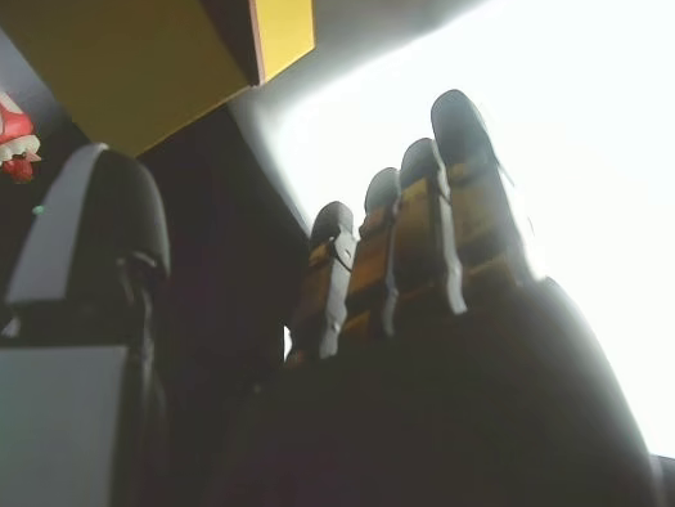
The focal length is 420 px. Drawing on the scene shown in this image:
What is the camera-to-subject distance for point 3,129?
14.07 inches

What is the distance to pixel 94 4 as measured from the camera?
0.195 m

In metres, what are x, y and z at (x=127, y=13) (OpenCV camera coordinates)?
(-0.092, -0.105, 0.196)

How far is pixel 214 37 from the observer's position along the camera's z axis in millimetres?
196

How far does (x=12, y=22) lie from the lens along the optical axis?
0.662 ft

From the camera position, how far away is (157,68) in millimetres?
204

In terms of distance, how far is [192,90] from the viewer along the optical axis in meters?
0.207

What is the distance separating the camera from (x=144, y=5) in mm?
194

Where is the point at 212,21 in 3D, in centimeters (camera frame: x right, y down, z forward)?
(-5.4, -10.0, 19.3)

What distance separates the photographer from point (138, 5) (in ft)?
0.636

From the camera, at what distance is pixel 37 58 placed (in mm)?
207
